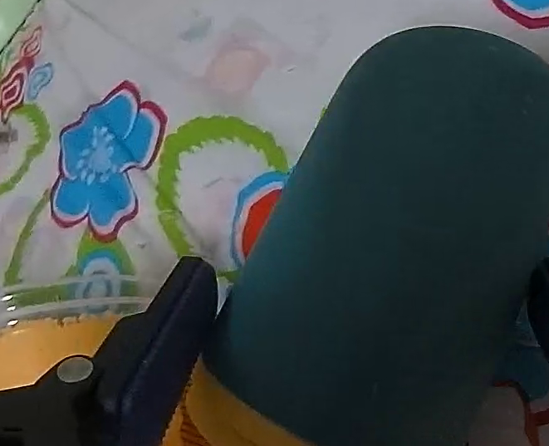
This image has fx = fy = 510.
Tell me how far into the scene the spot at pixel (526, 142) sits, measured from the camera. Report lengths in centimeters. 9.3 cm
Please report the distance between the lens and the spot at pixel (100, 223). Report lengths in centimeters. 22.1 cm
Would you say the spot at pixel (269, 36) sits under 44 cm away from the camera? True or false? true
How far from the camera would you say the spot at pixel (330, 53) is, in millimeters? 188 mm
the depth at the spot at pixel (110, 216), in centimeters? 22.0 cm
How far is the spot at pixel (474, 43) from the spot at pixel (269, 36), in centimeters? 12.6 cm
